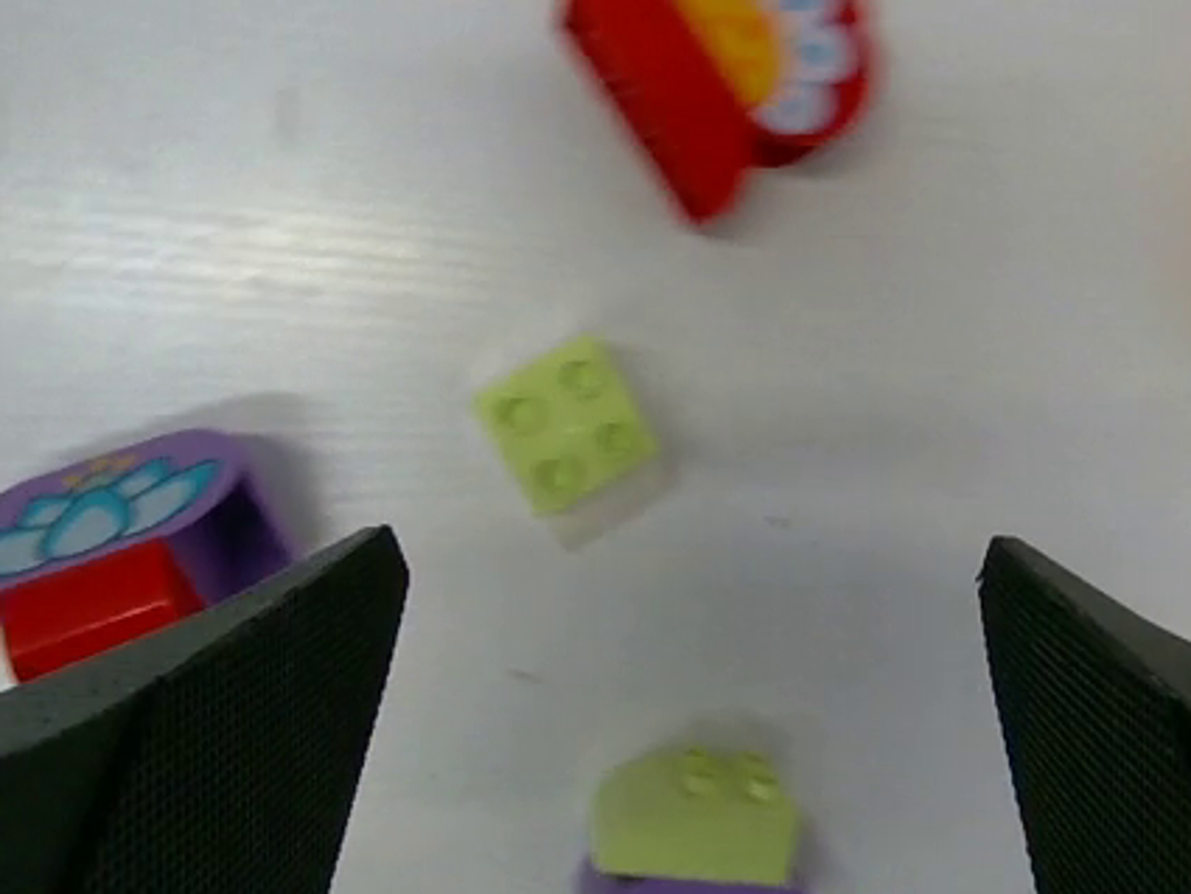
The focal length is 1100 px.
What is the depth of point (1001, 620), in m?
0.142
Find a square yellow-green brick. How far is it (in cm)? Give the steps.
Position in the image: (570, 430)
Endpoints: (531, 364), (602, 485)
Apparent size = sqrt((602 - 531)^2 + (485 - 364)^2) = 140 px
Real size ≈ 3.1 cm
Depth = focal length * real size / apparent size = 1100 * 3.1 / 140 = 24.4 cm
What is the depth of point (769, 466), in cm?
29.6
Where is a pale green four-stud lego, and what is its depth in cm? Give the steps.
Position in the image: (687, 814)
Endpoints: (592, 809), (796, 821)
Apparent size = sqrt((796 - 592)^2 + (821 - 809)^2) = 204 px
Real size ≈ 5.2 cm
Depth = focal length * real size / apparent size = 1100 * 5.2 / 204 = 28.0 cm
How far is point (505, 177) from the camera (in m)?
0.278
